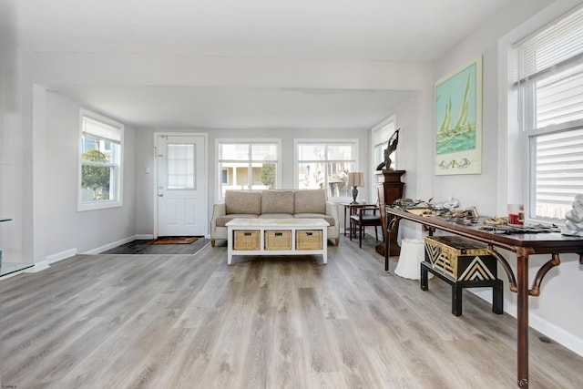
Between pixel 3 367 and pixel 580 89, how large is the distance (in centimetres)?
362

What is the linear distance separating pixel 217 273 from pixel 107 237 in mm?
2565

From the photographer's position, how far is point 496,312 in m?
2.08

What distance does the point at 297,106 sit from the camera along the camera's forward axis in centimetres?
415

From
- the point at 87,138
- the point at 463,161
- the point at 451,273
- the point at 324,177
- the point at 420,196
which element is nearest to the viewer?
the point at 451,273

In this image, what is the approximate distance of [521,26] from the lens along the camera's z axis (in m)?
2.00

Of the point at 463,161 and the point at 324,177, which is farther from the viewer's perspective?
the point at 324,177

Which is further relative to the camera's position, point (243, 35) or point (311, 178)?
point (311, 178)

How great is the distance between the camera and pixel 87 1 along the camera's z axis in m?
2.16

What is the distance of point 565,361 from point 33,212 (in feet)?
15.3

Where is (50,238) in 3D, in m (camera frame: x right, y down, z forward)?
(-2.96, 0.54, 3.38)

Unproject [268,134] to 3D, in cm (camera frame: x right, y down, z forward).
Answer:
(-48, -124, 565)

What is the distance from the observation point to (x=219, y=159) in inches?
221

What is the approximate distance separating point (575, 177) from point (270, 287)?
7.86 feet

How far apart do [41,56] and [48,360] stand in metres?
3.20

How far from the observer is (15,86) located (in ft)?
9.93

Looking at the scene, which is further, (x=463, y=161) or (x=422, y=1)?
(x=463, y=161)

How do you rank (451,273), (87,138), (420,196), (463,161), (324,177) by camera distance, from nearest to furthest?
(451,273) < (463,161) < (420,196) < (87,138) < (324,177)

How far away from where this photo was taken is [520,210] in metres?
1.82

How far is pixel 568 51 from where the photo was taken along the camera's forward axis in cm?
173

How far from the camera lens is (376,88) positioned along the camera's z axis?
321cm

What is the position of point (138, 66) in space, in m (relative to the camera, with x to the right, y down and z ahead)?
(-1.71, -1.42, 3.06)

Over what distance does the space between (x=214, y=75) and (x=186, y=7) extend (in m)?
0.91
